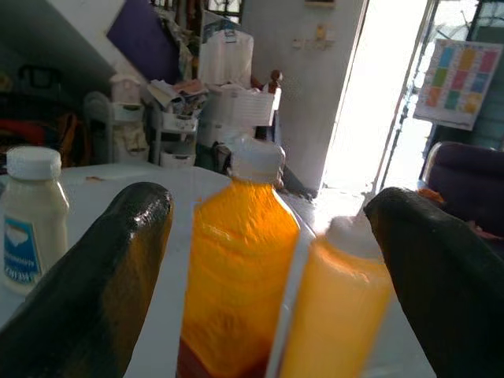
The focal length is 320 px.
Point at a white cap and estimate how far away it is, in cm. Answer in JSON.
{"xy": [28, 163], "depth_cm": 27.6}
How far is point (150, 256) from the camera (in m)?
0.077
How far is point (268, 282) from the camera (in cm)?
18.4
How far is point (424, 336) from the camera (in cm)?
7.5
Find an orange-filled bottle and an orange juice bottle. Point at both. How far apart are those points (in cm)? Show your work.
Orange-filled bottle: at (246, 230), depth ≈ 17.7 cm
Orange juice bottle: at (345, 289), depth ≈ 17.7 cm
Difference across the image ≈ 6.4 cm
Depth difference = 17.7 - 17.7 = 0.0 cm
Straight-line distance = sqrt(difference across the image^2 + depth difference^2) = sqrt(6.4^2 + 0.0^2) = 6.4 cm
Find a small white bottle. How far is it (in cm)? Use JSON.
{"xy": [34, 198], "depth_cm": 28.5}
